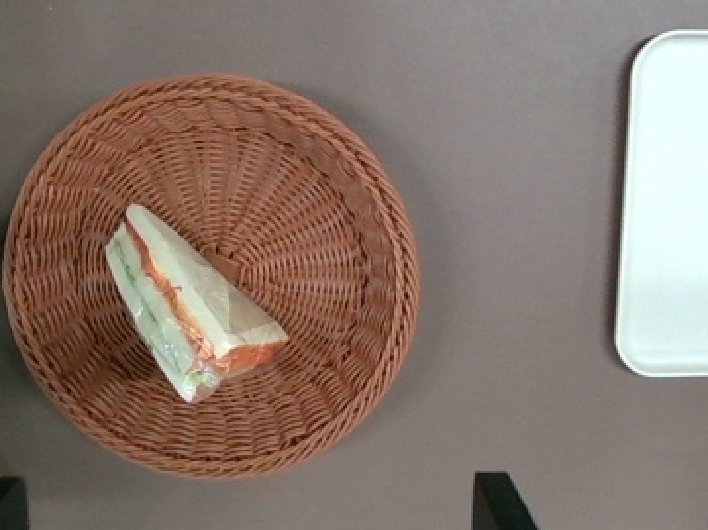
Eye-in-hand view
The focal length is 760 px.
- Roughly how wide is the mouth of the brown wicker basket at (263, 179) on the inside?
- 27.5 cm
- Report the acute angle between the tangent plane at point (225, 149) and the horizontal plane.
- 3°
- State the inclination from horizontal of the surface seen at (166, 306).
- 42°
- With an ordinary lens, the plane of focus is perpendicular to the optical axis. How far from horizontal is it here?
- 14°
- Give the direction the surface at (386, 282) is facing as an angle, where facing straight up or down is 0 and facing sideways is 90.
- 60°
